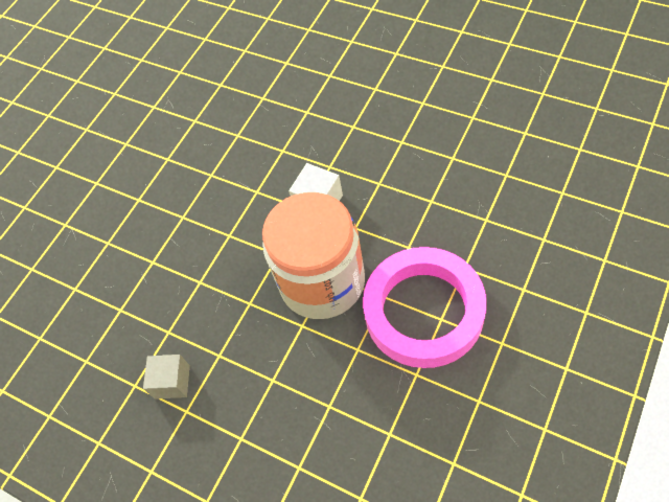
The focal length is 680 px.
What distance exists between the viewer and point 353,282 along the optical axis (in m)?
0.61

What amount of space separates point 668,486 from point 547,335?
0.76 meters

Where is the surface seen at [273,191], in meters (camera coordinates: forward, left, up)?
(0.716, 0.064, 0.062)

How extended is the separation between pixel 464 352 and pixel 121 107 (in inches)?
19.22

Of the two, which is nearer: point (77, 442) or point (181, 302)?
point (77, 442)

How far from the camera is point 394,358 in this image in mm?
607

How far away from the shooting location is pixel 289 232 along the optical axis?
0.57 m

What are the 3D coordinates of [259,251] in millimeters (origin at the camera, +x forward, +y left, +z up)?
(683, 75, -1)

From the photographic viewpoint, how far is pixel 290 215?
0.58m

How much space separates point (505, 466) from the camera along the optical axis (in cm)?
55.7

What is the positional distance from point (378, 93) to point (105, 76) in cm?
33.6

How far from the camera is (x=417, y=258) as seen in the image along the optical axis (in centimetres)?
63.2

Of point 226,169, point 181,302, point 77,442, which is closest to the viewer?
point 77,442

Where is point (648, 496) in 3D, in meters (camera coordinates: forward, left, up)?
(1.171, -0.539, -0.421)

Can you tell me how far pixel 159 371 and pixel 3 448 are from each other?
0.528ft

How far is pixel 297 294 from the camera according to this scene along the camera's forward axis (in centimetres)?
59.2

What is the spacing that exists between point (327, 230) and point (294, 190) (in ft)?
0.38

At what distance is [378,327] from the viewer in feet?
1.98

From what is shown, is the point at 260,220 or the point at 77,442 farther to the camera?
the point at 260,220

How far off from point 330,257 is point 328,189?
0.418 ft

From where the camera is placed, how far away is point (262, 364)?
624mm

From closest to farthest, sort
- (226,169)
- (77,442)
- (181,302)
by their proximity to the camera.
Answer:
(77,442)
(181,302)
(226,169)

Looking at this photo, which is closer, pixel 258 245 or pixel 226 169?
pixel 258 245
